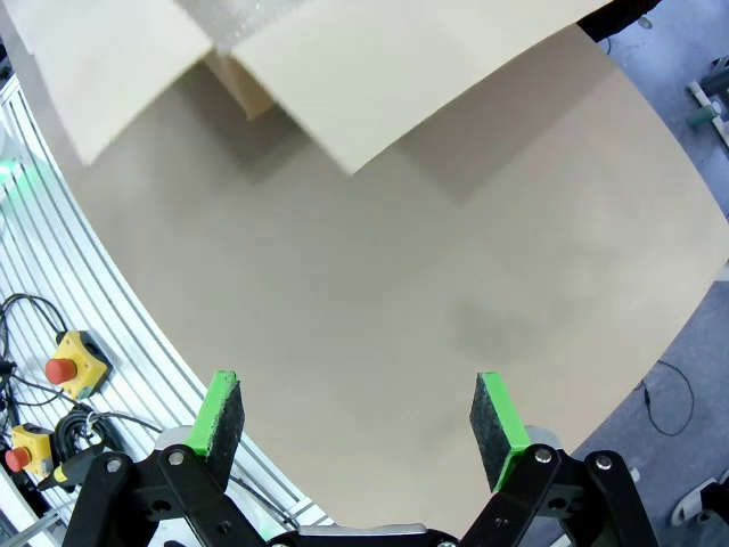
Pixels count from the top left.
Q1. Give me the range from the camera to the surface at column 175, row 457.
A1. ~92 mm

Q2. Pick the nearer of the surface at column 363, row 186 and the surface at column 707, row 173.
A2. the surface at column 363, row 186

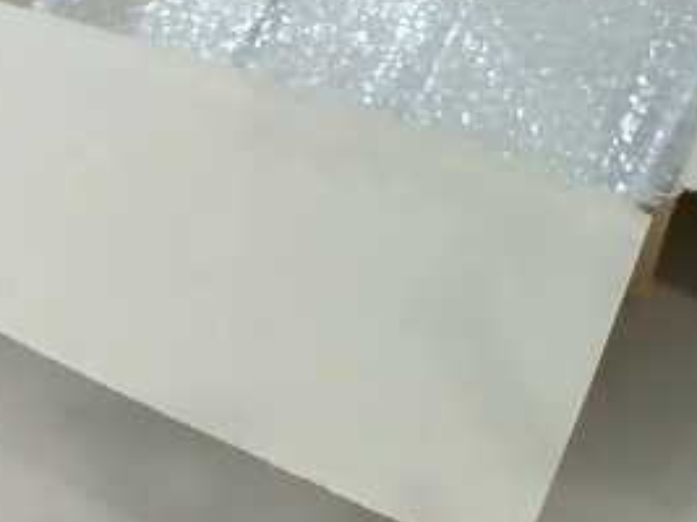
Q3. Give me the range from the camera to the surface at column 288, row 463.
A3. ~329 mm

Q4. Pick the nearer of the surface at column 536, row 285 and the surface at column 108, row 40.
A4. the surface at column 536, row 285

